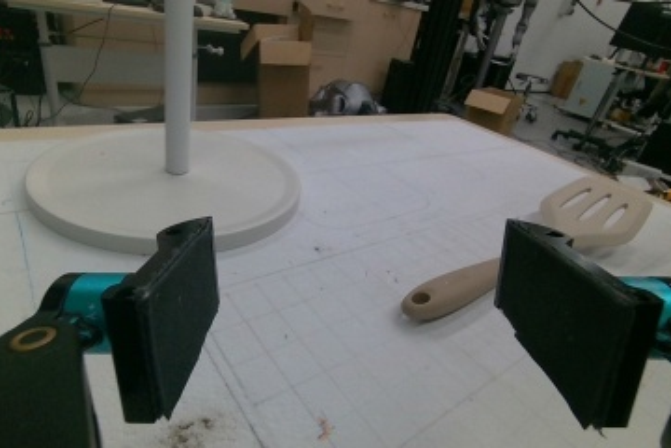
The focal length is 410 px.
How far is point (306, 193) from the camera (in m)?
0.371
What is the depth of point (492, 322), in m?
0.256
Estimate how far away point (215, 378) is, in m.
0.188
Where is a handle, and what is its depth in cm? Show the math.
Position in the image: (448, 292)
Opposite edges: (446, 273), (460, 307)
Size in pixels = √((460 - 446)² + (307 - 273)²) = 37 px
True size ≈ 2.3 cm
Depth = focal length · true size / size in pixels = 410 · 2.3 / 37 = 25.5 cm
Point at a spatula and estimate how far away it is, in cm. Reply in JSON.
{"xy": [597, 210], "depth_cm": 38.6}
